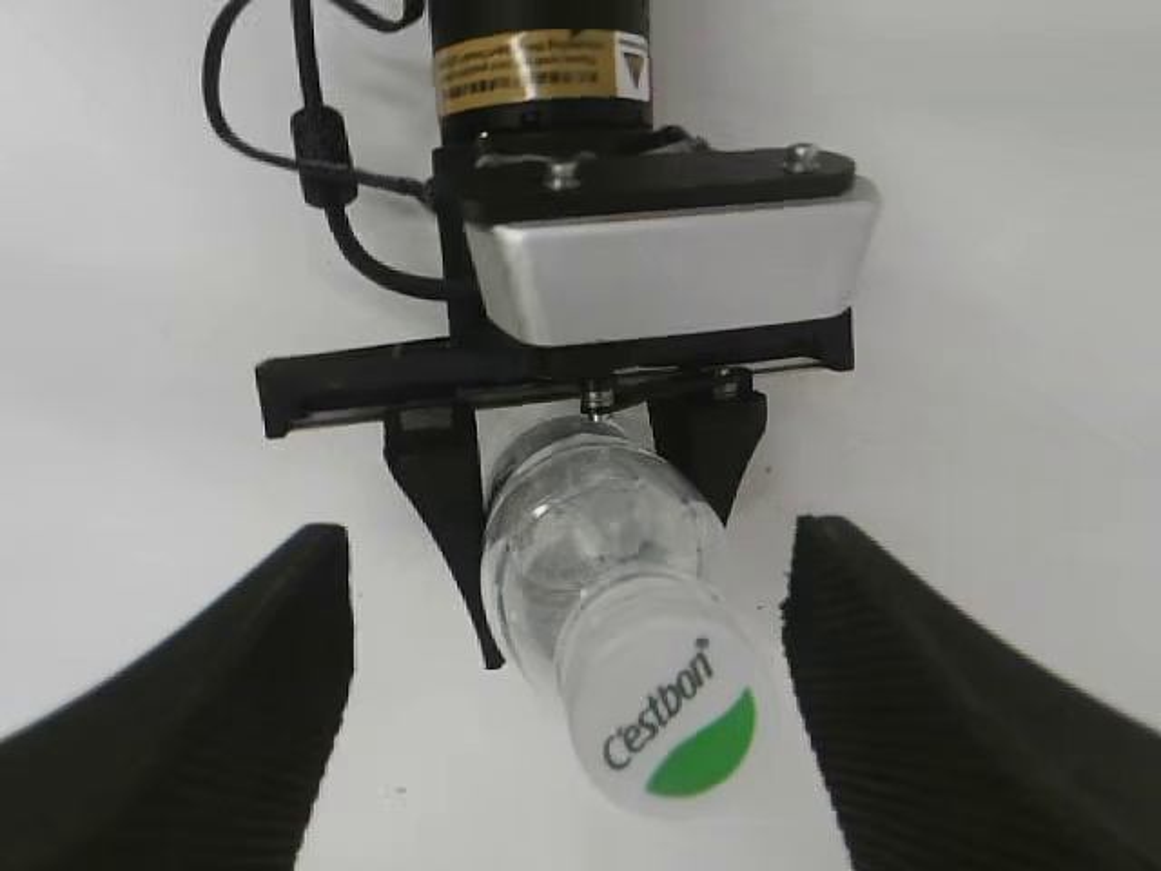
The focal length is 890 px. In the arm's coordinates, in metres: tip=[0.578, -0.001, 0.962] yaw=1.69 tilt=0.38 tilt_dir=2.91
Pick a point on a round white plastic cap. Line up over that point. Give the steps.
Round white plastic cap: pixel (664, 712)
Going straight down, the gripper lands at: (522, 491)
Offset right in the picture ≈ 0.013 m
Offset up in the picture ≈ -0.019 m
Picture right, in the arm's axes = (cos(yaw), sin(yaw)) = (cos(1.69), sin(1.69)) = (-0.119, 0.993)
Picture up, in the arm's axes = (-sin(yaw), cos(yaw)) = (-0.993, -0.119)
Move = offset right × picture right + offset up × picture up = 0.013 × (-0.119, 0.993) + (-0.019) × (-0.993, -0.119) = (0.017, 0.015) m
New position = tip + move = (0.578, -0.001) + (0.017, 0.015) = (0.595, 0.014) m
Length of the move = √(0.017² + 0.015²) = 0.023 m
Lined up before moving (within 0.02 m)? 0.023 ≥ 0.02, so no
